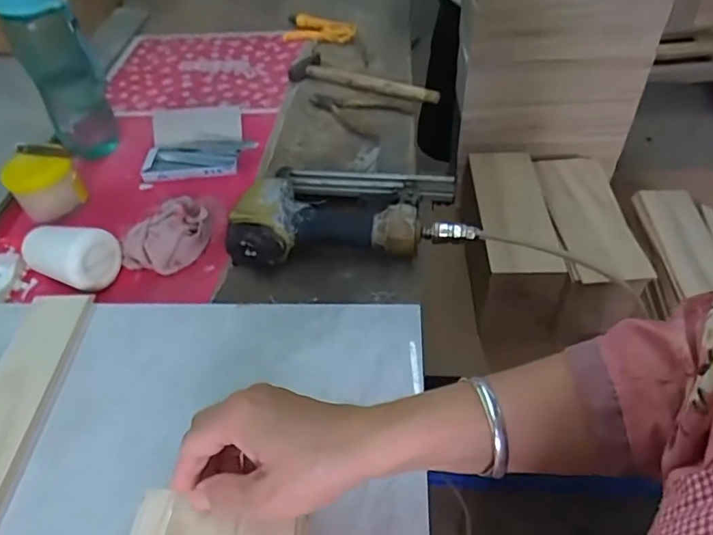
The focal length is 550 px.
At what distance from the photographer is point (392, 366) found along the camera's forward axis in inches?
19.25

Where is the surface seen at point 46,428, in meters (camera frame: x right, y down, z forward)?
(-0.257, 0.133, 0.451)

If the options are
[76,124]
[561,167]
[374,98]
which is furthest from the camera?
[561,167]

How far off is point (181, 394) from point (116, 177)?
1.304 feet

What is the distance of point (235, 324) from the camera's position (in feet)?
1.696

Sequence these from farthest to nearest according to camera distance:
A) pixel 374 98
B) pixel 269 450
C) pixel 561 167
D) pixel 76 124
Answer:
pixel 561 167 > pixel 374 98 > pixel 76 124 > pixel 269 450

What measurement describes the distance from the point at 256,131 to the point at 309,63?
0.177m

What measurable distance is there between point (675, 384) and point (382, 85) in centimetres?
63.9

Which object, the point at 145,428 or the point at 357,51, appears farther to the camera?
the point at 357,51

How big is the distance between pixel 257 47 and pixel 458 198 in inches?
17.96

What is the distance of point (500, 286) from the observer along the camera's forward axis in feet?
2.480

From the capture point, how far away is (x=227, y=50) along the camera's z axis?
38.51 inches

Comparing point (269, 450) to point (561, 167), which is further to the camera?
point (561, 167)

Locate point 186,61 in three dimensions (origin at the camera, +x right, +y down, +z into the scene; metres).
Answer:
(-0.296, -0.358, 0.959)

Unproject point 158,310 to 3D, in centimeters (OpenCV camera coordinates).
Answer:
(-19.6, 4.3, 54.1)

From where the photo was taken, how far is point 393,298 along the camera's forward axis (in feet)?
1.815

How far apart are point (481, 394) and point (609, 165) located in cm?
77.2

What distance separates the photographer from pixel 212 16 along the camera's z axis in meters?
1.258

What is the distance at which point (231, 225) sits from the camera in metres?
0.549

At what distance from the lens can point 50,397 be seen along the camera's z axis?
0.478 metres

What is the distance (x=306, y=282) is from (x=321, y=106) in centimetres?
35.7

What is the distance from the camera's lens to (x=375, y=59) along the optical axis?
91.8 centimetres

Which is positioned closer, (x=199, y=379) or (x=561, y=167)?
(x=199, y=379)
